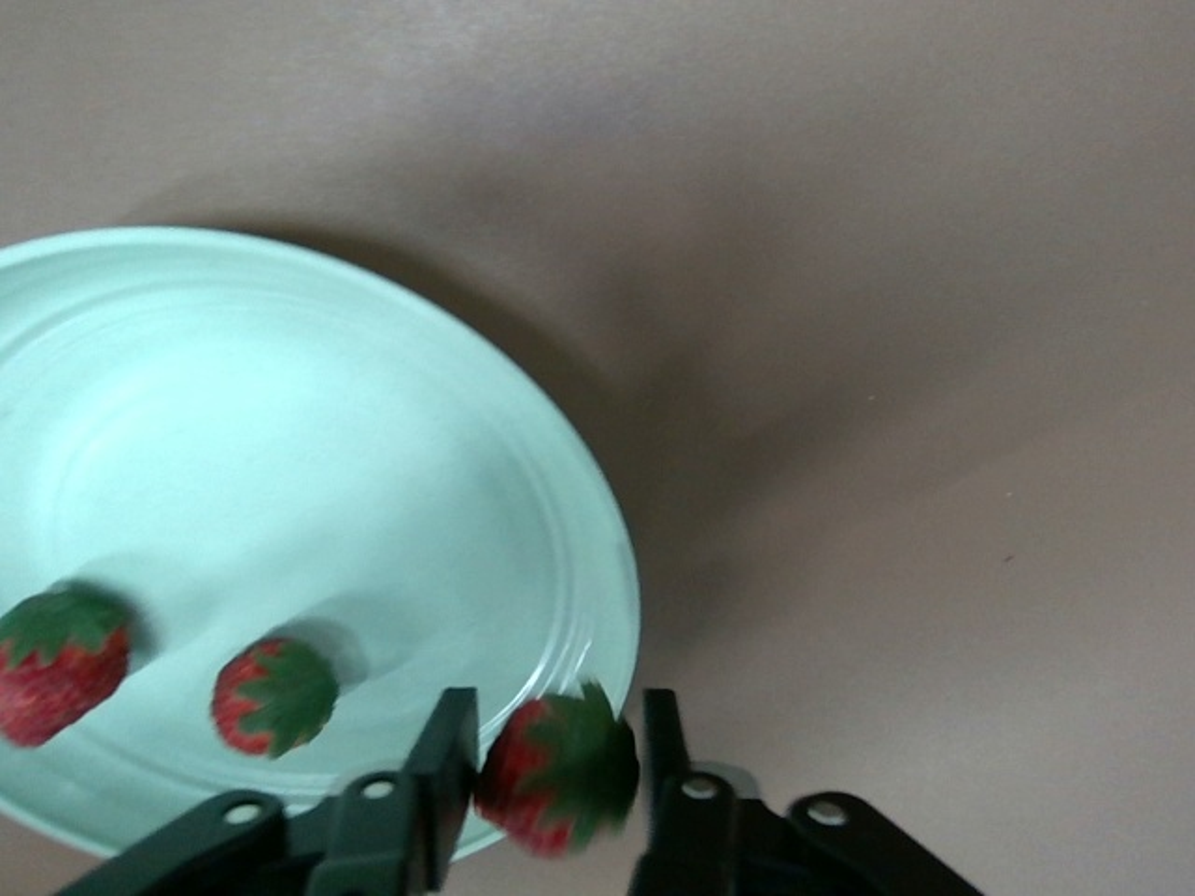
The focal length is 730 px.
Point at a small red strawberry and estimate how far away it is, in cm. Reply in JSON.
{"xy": [557, 779], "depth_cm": 14.1}
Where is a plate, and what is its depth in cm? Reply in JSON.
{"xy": [254, 439], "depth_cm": 18.4}
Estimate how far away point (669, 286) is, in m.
0.177
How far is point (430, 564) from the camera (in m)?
0.201
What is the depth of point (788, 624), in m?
0.221
